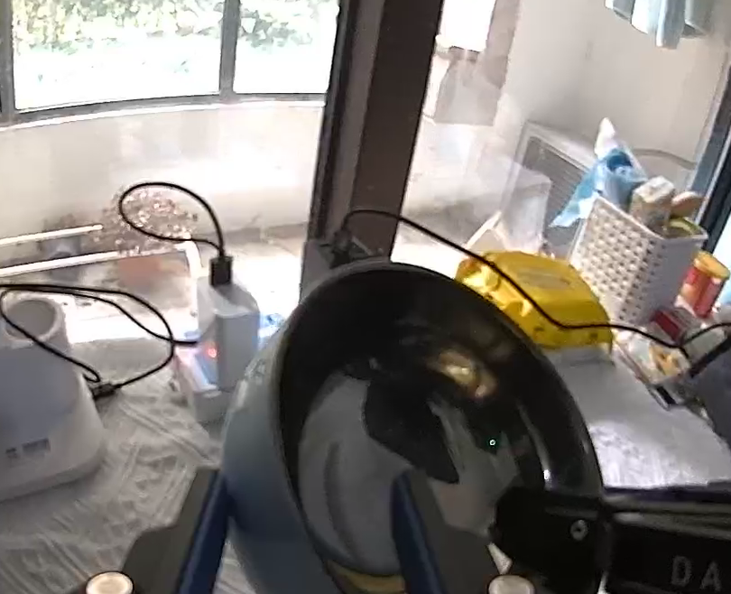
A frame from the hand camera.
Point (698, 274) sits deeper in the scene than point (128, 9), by 0.093 m.
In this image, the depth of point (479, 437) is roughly 0.176 m.
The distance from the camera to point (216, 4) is 0.497 m.
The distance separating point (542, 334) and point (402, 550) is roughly 0.347 m.
